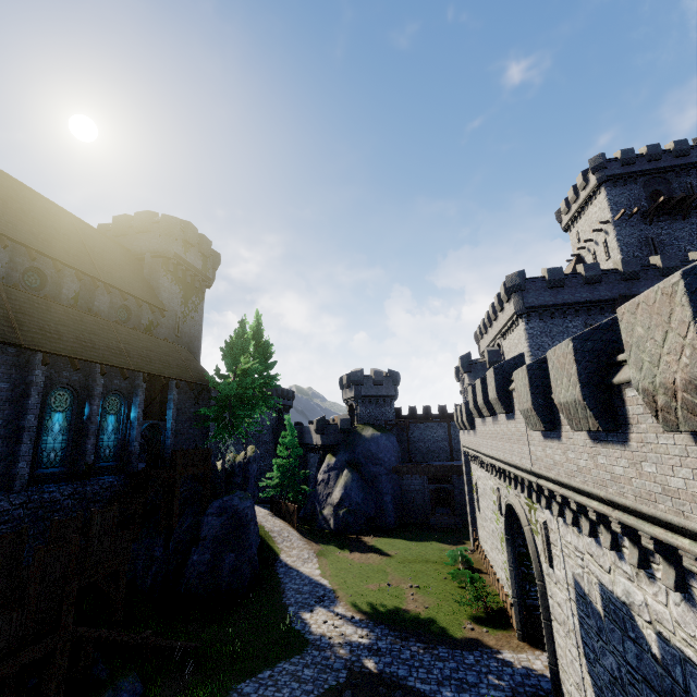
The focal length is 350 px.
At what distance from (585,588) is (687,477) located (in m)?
6.82

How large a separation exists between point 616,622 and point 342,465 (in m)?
33.1

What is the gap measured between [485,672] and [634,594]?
11.1 m

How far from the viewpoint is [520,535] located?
17.4 metres

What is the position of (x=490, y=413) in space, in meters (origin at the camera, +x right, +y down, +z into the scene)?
(6.54, 2.98, 16.05)

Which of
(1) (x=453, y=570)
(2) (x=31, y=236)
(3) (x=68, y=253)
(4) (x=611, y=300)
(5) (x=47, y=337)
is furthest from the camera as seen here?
(4) (x=611, y=300)

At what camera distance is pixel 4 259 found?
1739 cm

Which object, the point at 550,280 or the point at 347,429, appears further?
the point at 347,429

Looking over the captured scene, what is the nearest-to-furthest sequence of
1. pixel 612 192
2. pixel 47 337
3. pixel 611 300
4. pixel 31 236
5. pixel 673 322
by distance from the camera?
pixel 673 322, pixel 47 337, pixel 31 236, pixel 611 300, pixel 612 192

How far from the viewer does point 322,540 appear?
3197 centimetres

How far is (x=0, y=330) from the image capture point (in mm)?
14375

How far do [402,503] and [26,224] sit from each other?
125 feet

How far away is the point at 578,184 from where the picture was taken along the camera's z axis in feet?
138

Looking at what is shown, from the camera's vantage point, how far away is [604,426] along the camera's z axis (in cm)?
634

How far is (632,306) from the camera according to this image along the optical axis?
4.82 m

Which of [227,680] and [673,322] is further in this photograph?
[227,680]

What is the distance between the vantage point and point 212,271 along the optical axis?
35.2 metres

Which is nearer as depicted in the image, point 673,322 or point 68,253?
point 673,322

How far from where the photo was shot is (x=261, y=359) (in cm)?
3102

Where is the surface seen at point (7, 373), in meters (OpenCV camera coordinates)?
(-14.34, 1.03, 14.63)

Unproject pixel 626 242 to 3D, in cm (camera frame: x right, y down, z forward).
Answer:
(2954, -1127, 3700)

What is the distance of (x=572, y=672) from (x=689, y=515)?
32.5 ft

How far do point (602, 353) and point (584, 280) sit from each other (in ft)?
98.2
